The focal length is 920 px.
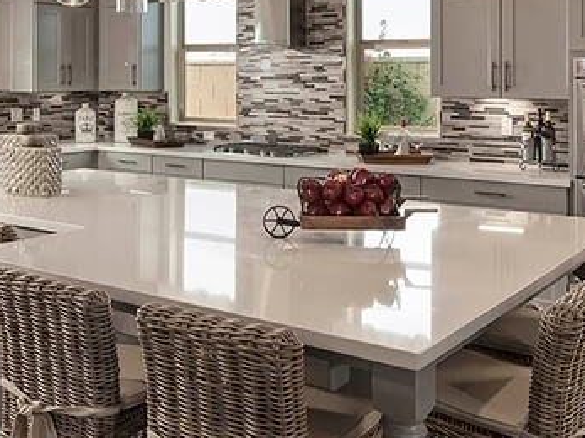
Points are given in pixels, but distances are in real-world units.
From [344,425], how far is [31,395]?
805mm

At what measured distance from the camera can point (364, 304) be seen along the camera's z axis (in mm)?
2177

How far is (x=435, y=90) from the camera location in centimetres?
567

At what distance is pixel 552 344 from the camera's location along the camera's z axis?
2114 mm

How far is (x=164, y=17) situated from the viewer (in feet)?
24.2

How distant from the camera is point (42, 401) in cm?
230

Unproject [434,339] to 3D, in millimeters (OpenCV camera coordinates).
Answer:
(290, 247, 1903)

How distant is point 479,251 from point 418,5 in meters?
3.74

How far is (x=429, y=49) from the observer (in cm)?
613

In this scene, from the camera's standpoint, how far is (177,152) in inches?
257

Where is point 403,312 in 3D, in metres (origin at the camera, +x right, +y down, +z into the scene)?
(0.25, 0.21, 2.10)

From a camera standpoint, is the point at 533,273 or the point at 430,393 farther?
the point at 533,273

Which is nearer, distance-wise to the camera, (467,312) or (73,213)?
(467,312)

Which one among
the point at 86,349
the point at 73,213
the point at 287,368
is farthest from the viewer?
the point at 73,213

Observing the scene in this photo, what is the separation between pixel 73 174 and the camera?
470 cm

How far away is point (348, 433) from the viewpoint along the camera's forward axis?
2126mm

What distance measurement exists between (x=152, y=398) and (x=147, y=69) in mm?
5518

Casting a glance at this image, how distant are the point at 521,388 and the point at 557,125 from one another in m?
3.48

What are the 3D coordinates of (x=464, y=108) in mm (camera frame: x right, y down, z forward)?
(1120, -722, 6013)

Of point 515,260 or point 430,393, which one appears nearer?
point 430,393

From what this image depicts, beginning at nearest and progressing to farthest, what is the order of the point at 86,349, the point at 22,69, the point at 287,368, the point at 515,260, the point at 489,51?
1. the point at 287,368
2. the point at 86,349
3. the point at 515,260
4. the point at 489,51
5. the point at 22,69

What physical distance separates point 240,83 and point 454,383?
15.8ft

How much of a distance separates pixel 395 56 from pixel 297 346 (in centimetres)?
477
